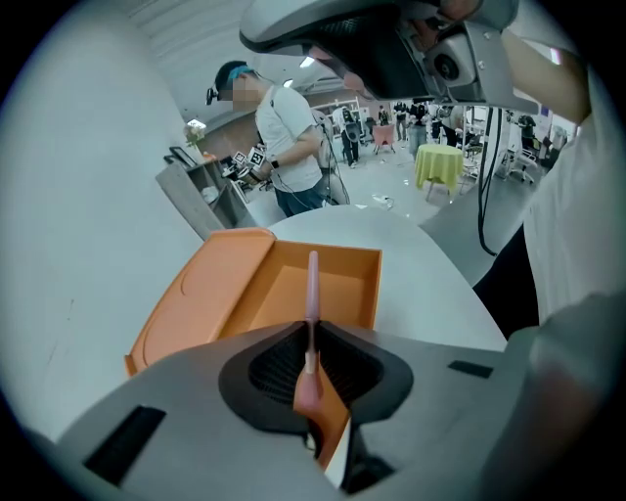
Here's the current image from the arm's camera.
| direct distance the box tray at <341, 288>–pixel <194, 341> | 17 centimeters |
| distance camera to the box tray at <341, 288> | 17 centimeters |
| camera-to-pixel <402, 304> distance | 15 centimeters |
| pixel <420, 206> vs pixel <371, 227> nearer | pixel <371, 227> |
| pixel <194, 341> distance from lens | 10 centimeters |
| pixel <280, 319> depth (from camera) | 16 centimeters |
